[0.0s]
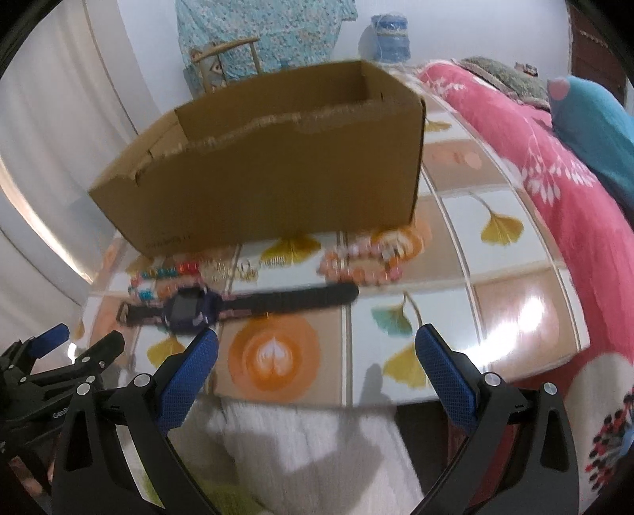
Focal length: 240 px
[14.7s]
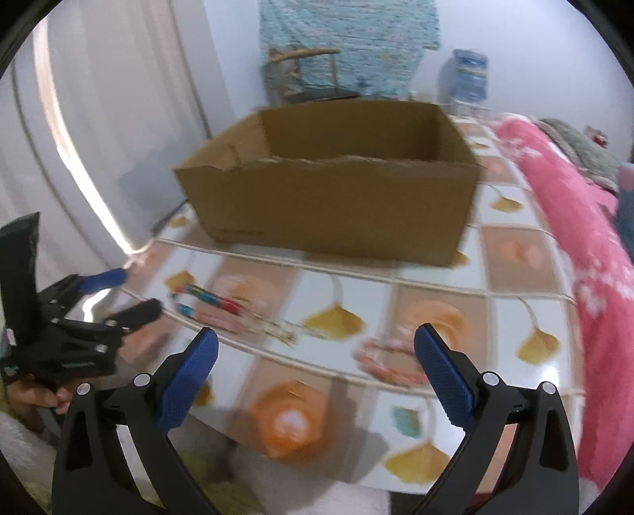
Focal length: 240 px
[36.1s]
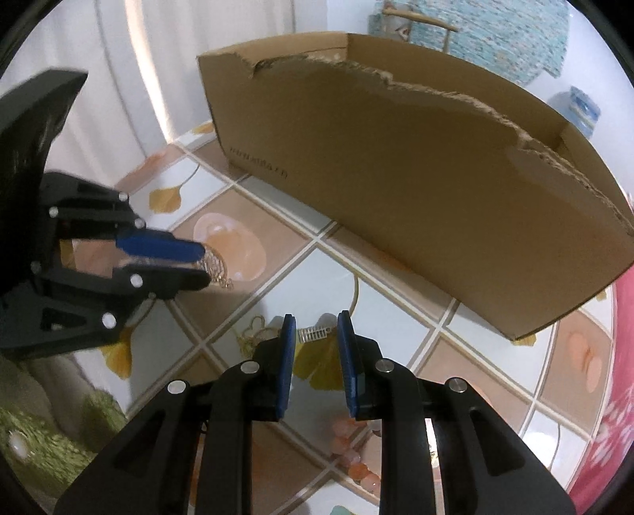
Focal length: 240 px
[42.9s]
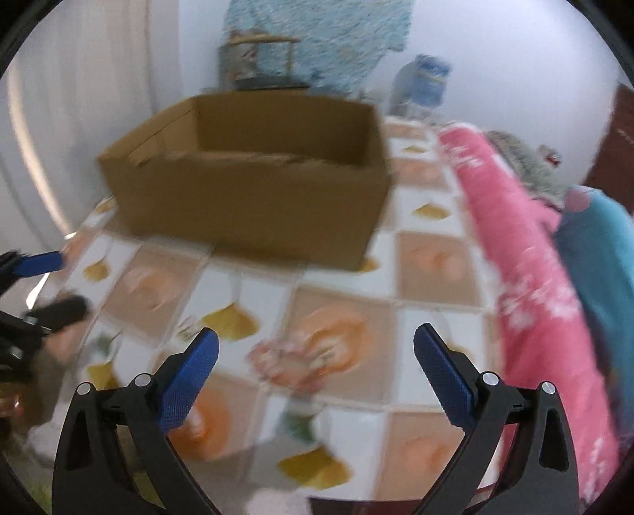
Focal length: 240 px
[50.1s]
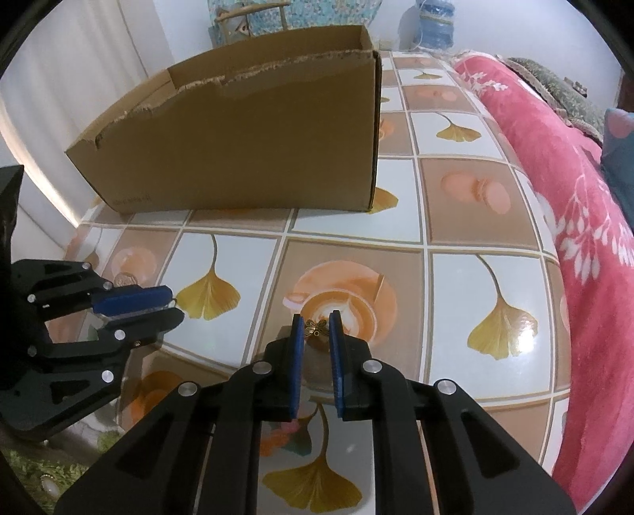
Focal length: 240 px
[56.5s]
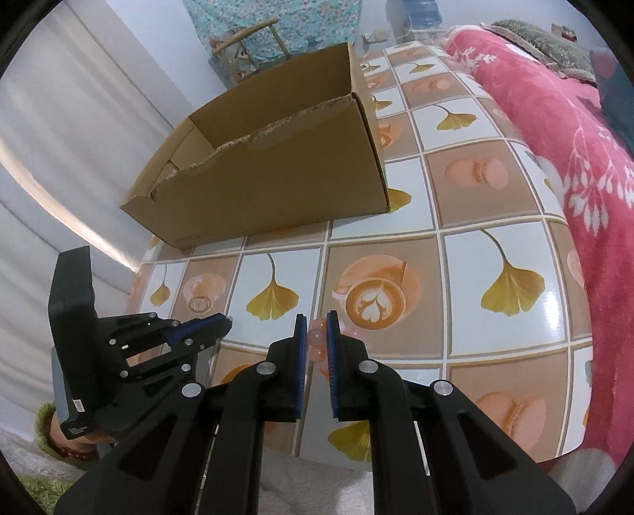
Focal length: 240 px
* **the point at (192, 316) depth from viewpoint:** 9.6 in
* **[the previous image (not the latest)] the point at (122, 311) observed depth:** 4.4 in
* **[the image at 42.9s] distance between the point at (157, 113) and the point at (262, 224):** 9.5 in
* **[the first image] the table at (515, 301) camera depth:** 5.3 in
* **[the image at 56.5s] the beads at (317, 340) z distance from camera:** 5.0 in
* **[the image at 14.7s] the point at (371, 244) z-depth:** 9.0 in
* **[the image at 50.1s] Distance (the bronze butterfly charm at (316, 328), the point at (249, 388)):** 2.8 in
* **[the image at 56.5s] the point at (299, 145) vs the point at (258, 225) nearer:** the point at (299, 145)
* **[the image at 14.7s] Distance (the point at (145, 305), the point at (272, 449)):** 5.6 in
